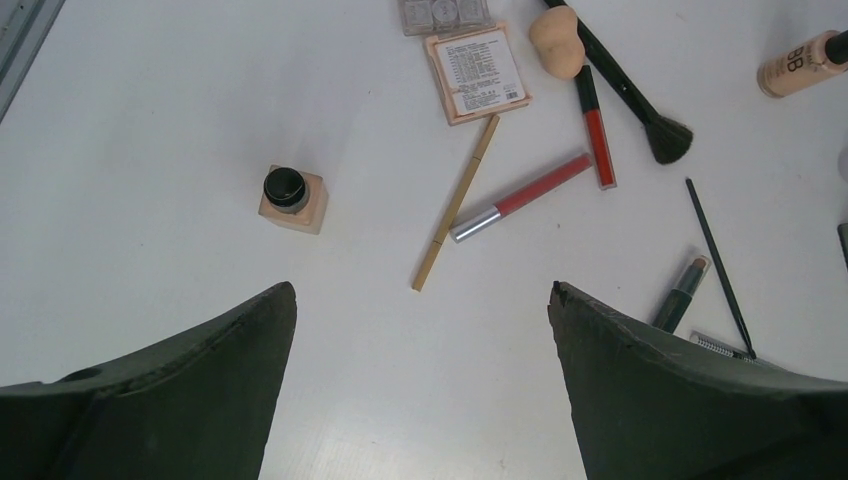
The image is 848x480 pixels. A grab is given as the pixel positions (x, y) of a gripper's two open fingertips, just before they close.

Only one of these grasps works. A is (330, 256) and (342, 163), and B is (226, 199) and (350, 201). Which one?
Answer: B

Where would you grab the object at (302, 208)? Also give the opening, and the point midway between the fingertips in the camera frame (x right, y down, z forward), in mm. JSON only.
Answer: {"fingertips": [[247, 165], [342, 228]], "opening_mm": 67, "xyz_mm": [-78, -27, 258]}

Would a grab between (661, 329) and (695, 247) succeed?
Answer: Yes

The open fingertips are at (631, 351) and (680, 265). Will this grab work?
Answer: No

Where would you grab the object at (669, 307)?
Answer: [[664, 275], [695, 301]]

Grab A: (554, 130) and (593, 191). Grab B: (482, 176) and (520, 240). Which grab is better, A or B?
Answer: B

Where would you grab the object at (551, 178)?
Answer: [[493, 169], [525, 238]]

